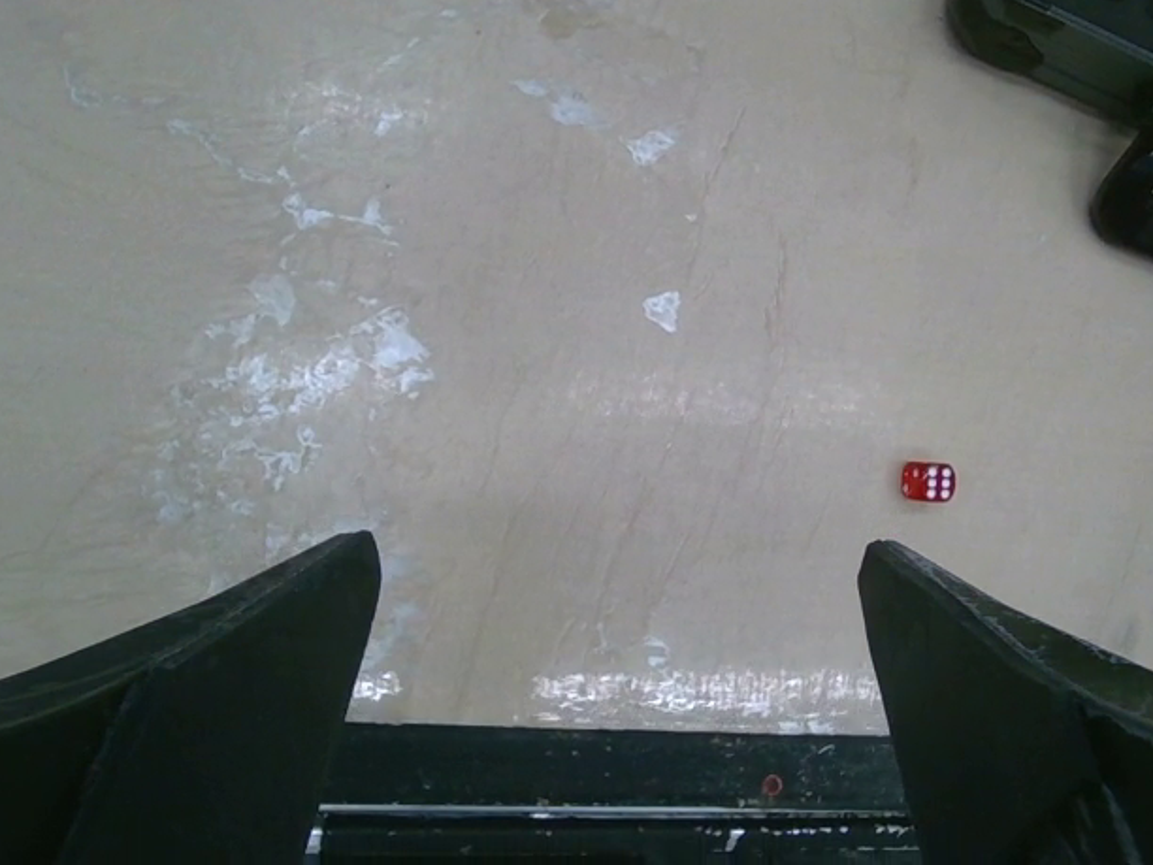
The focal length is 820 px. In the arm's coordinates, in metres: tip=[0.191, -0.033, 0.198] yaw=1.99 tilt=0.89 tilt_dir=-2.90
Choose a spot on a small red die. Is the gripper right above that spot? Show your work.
Small red die: pixel (927, 477)
Where the gripper would land: (536, 486)
Gap right in the image ~ 0.172 m
Gap up in the image ~ 0.005 m
Image right, in the arm's axes = (cos(yaw), sin(yaw)) = (cos(1.99), sin(1.99)) = (-0.407, 0.913)
Image up, in the arm's axes = (-sin(yaw), cos(yaw)) = (-0.913, -0.407)
Move = gap right * image right + gap up * image up = 0.172 * (-0.407, 0.913) + 0.005 * (-0.913, -0.407) = (-0.075, 0.155) m
New position = tip + move = (0.191, -0.033) + (-0.075, 0.155) = (0.116, 0.122) m
Distance to move = sqrt((-0.075)**2 + 0.155**2) = 0.172 m
Lined up (within 0.02 m)? 0.172 >= 0.02, so no
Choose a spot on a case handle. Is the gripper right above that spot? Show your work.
Case handle: pixel (1144, 223)
Where the gripper would land: (536, 486)
Gap right in the image ~ 0.280 m
Gap up in the image ~ 0.125 m
Image right, in the arm's axes = (cos(yaw), sin(yaw)) = (cos(1.99), sin(1.99)) = (-0.407, 0.913)
Image up, in the arm's axes = (-sin(yaw), cos(yaw)) = (-0.913, -0.407)
Move = gap right * image right + gap up * image up = 0.280 * (-0.407, 0.913) + 0.125 * (-0.913, -0.407) = (-0.228, 0.205) m
New position = tip + move = (0.191, -0.033) + (-0.228, 0.205) = (-0.037, 0.172) m
Distance to move = sqrt((-0.228)**2 + 0.205**2) = 0.307 m
Lined up (within 0.02 m)? 0.307 >= 0.02, so no
